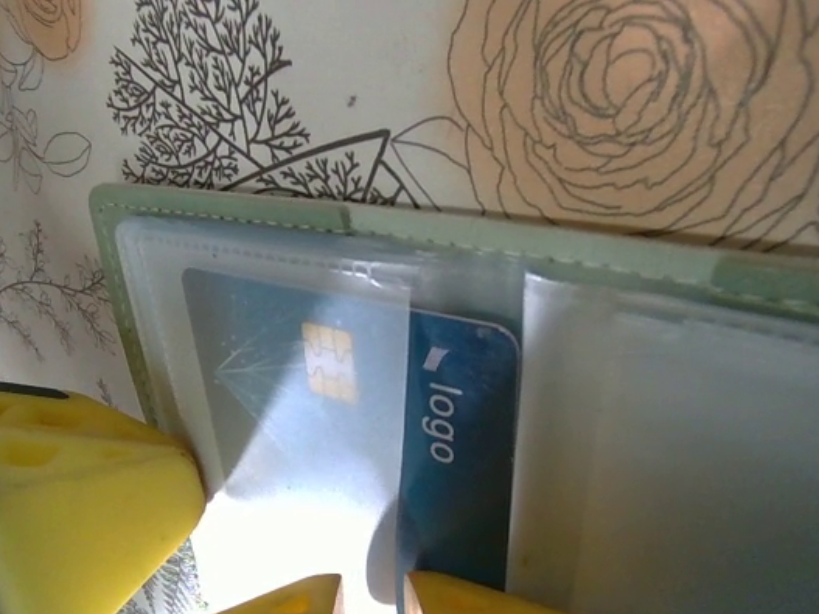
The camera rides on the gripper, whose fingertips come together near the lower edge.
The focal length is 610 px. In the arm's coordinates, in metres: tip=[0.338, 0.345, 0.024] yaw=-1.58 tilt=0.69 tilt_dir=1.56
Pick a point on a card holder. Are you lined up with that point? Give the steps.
Card holder: pixel (617, 243)
Spot straight below the gripper: (402, 578)
Gap right in the image: about 0.025 m
Gap up in the image: about 0.057 m
Image right, in the arm's axes = (cos(yaw), sin(yaw)) = (cos(-1.58), sin(-1.58)) = (-0.009, -1.000)
Image up, in the arm's axes = (-sin(yaw), cos(yaw)) = (1.000, -0.009)
Move = gap right * image right + gap up * image up = 0.025 * (-0.009, -1.000) + 0.057 * (1.000, -0.009) = (0.057, -0.026) m
New position = tip + move = (0.338, 0.345) + (0.057, -0.026) = (0.395, 0.319) m
Distance to move = sqrt(0.057^2 + (-0.026)^2) = 0.063 m
Lined up (within 0.02 m)? 0.063 >= 0.02, so no
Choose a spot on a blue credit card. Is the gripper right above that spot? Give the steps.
Blue credit card: pixel (468, 417)
Spot straight below the gripper: (402, 578)
Gap right in the image: about 0.011 m
Gap up in the image: about 0.034 m
Image right, in the arm's axes = (cos(yaw), sin(yaw)) = (cos(-1.58), sin(-1.58)) = (-0.009, -1.000)
Image up, in the arm's axes = (-sin(yaw), cos(yaw)) = (1.000, -0.009)
Move = gap right * image right + gap up * image up = 0.011 * (-0.009, -1.000) + 0.034 * (1.000, -0.009) = (0.034, -0.011) m
New position = tip + move = (0.338, 0.345) + (0.034, -0.011) = (0.372, 0.334) m
Distance to move = sqrt(0.034^2 + (-0.011)^2) = 0.036 m
Lined up (within 0.02 m)? 0.036 >= 0.02, so no
